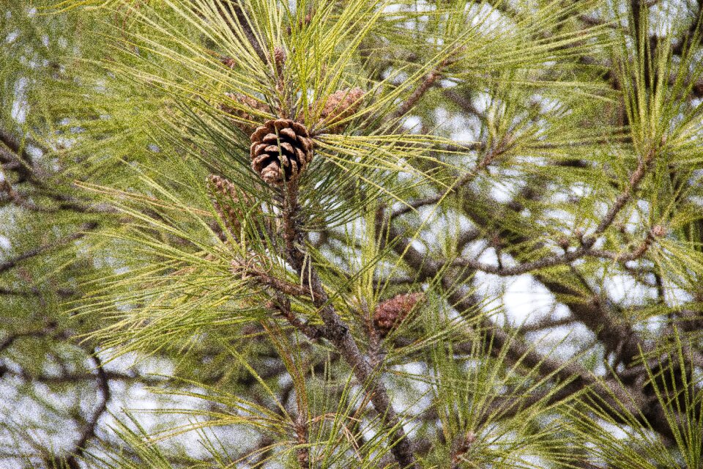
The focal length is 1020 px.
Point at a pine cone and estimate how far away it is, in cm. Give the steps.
Pixel: (280, 150)
Edges: (262, 178), (299, 122)
Span in the image = sqrt((299 - 262)^2 + (178 - 122)^2) = 67 px
Actual span ≈ 5.8 cm
Distance from the camera = focal length * actual span / span in the image = 1020 * 5.8 / 67 = 88.3 cm
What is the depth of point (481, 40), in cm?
114.1
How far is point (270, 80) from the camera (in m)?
0.913
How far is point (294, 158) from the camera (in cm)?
88.9
